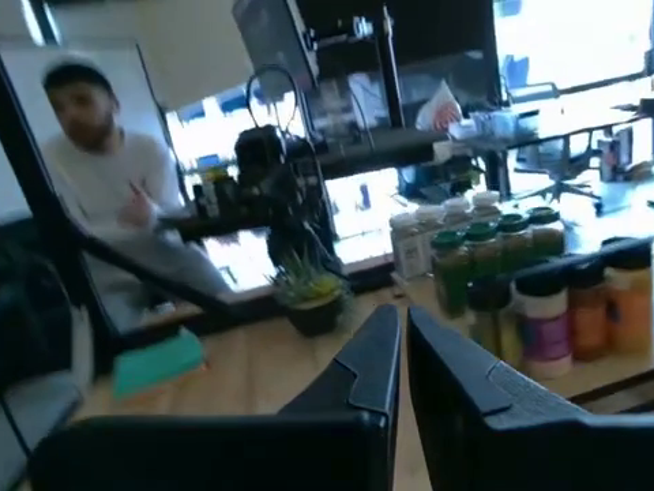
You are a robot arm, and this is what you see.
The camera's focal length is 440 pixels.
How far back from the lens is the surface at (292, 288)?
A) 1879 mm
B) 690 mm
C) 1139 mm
B
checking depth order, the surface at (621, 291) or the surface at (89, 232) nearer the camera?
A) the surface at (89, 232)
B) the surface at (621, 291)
B
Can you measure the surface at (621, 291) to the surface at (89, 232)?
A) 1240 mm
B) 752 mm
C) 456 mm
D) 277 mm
B
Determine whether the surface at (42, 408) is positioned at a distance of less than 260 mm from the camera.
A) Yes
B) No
B
